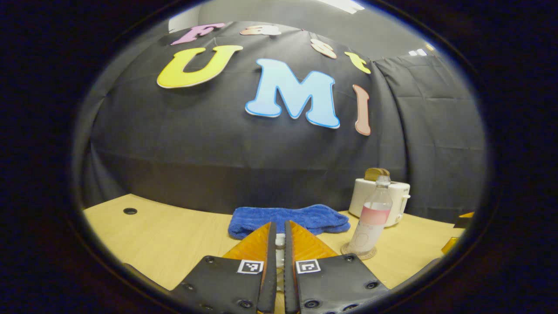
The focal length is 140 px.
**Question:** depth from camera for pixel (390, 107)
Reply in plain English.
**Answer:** Looking through the camera, pixel (390, 107) is about 60.4 centimeters away.

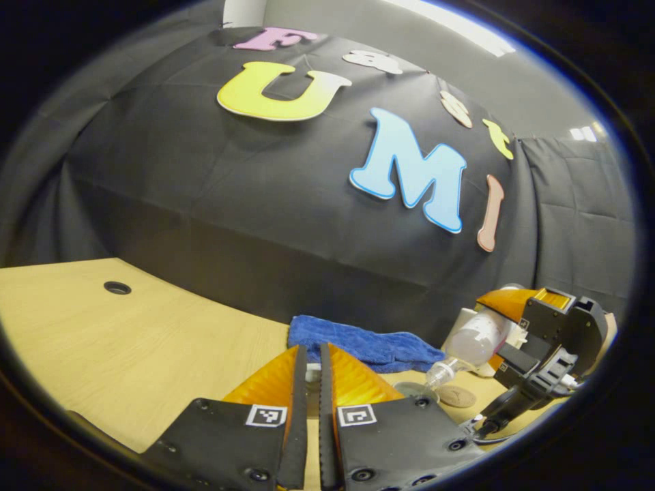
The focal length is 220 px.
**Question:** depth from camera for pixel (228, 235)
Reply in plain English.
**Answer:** Looking through the camera, pixel (228, 235) is about 44.4 centimeters away.

